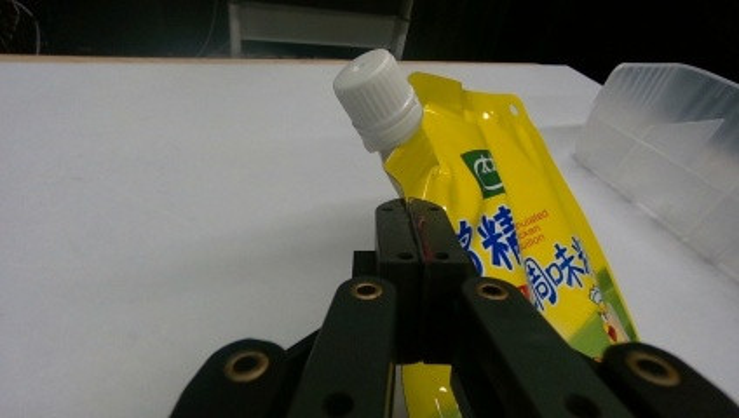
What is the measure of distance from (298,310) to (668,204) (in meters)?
0.31

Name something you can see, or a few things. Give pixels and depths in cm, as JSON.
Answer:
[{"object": "cap", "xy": [377, 98], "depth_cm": 11.9}]

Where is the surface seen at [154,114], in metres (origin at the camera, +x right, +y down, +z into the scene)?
(-0.179, -0.079, 0.312)

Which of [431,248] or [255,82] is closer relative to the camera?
[431,248]

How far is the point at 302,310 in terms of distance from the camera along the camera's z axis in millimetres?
203

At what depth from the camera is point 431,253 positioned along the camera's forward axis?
83 millimetres

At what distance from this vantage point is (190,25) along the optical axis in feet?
5.04

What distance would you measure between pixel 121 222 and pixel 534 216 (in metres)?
0.23

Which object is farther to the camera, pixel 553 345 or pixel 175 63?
pixel 175 63

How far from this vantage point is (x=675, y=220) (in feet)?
1.02

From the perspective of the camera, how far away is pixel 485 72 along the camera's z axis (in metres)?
0.54

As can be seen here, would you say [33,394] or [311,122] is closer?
[33,394]

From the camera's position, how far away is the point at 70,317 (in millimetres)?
177

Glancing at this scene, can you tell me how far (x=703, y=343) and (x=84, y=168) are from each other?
0.42 m

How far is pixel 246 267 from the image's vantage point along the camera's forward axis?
0.22m

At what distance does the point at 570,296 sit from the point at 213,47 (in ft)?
5.92

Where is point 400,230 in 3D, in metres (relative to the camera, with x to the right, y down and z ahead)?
(0.008, 0.005, 0.096)

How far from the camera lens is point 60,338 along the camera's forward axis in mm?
169
